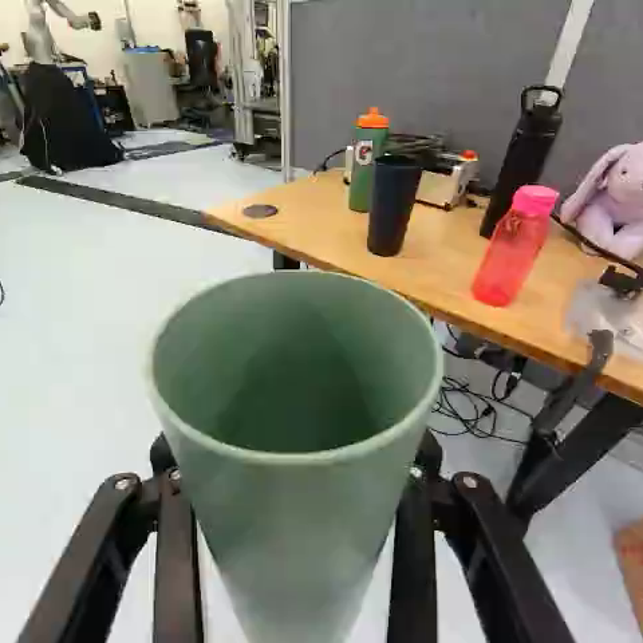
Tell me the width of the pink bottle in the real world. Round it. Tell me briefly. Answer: Best guess: 7 cm.
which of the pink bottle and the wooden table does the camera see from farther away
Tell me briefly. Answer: The wooden table.
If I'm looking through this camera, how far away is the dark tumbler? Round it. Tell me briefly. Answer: The dark tumbler sits about 56 cm away.
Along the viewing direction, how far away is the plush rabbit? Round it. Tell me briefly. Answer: Depth: 56 cm.
